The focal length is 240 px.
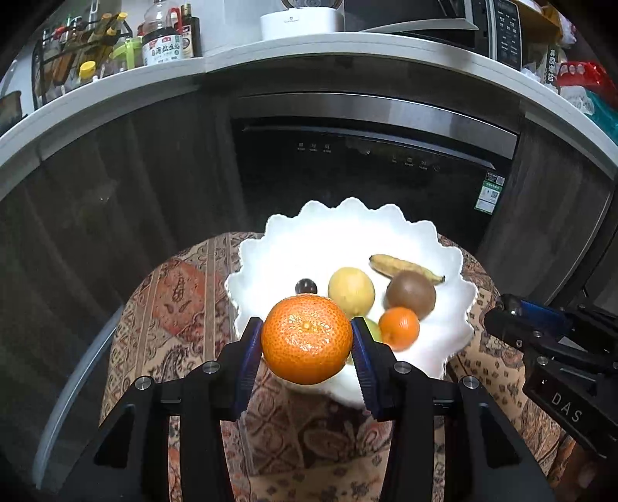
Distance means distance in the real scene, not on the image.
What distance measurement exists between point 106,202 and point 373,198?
0.51m

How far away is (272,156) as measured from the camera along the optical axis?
48.4 cm

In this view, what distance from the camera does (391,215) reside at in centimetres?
33.2

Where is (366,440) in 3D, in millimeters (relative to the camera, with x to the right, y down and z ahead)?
(59, 174, 179)

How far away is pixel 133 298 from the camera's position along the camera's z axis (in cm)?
31.0

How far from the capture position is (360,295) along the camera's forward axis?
9.66 inches

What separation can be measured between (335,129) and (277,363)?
0.43 m

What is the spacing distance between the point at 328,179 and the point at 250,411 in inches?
17.28

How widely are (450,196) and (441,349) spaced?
31.8 cm

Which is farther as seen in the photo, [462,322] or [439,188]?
[439,188]

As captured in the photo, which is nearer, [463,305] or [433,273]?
[463,305]

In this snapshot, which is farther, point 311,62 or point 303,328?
point 311,62

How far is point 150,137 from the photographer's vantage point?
324 millimetres

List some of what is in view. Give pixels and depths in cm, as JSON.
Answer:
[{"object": "pebbly orange tangerine", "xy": [307, 345], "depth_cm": 9.5}, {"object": "white scalloped bowl", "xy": [456, 309], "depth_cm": 23.0}]

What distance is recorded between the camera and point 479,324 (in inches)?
10.01

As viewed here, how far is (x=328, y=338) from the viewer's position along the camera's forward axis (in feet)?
0.32

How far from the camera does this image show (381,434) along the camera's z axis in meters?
0.18

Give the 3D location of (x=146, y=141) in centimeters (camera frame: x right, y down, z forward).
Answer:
(-29.1, -22.1, 32.0)
